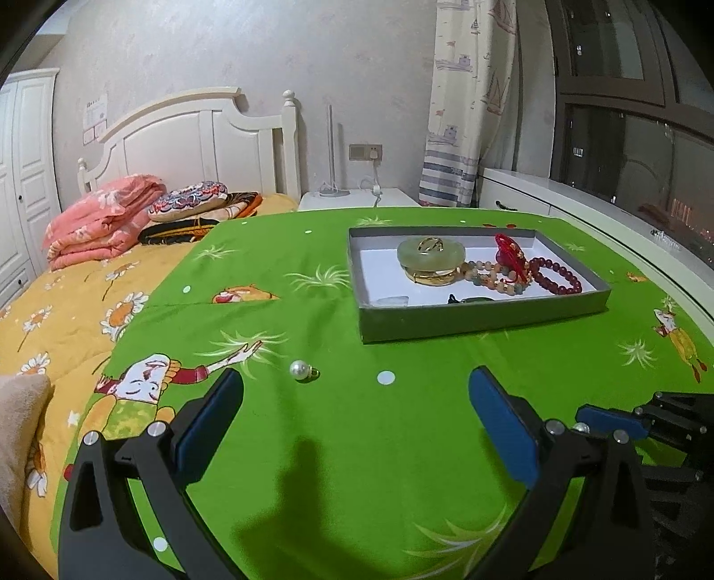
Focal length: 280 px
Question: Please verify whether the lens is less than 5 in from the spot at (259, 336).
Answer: nope

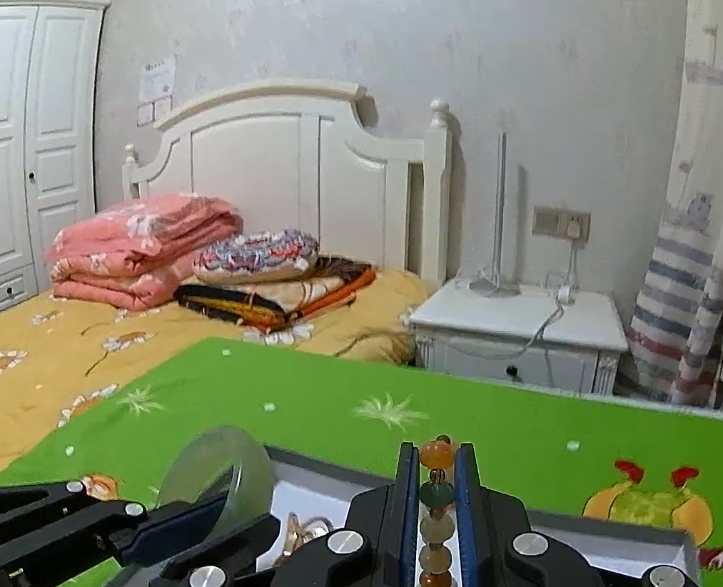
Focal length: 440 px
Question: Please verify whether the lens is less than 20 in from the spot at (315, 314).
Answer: nope

